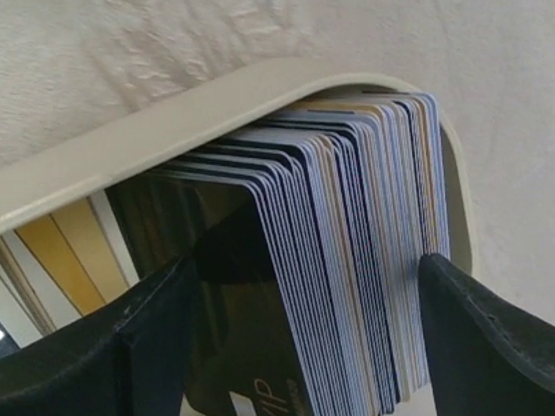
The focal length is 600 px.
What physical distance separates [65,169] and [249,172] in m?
0.041

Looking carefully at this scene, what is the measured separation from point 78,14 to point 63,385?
10.4 cm

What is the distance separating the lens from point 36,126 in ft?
0.502

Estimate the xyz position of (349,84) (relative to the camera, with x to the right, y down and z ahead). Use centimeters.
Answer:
(1.9, -3.2, 15.3)

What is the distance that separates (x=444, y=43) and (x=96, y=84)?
0.359 feet

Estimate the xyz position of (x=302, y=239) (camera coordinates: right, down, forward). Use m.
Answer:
(0.006, 0.007, 0.129)

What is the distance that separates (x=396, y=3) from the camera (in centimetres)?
18.0

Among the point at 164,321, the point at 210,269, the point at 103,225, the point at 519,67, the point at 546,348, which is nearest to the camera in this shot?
the point at 546,348

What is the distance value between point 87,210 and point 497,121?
0.471 ft

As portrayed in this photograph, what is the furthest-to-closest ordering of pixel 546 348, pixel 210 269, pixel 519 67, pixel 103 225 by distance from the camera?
pixel 519 67
pixel 103 225
pixel 210 269
pixel 546 348

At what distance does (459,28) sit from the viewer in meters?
0.192

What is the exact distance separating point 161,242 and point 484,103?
0.124 metres

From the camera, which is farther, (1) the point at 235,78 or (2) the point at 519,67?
(2) the point at 519,67

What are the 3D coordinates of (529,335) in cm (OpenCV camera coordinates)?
(3.9, 2.0, 8.9)

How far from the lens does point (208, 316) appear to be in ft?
0.496

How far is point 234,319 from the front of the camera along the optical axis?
14.4cm

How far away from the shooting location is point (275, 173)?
12.3 centimetres

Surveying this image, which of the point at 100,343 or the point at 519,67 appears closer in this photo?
the point at 100,343

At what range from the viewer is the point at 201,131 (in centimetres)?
12.9

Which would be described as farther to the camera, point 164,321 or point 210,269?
point 210,269

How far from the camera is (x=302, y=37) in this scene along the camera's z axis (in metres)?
0.172

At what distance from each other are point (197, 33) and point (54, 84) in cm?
3.9

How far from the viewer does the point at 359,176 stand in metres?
0.133
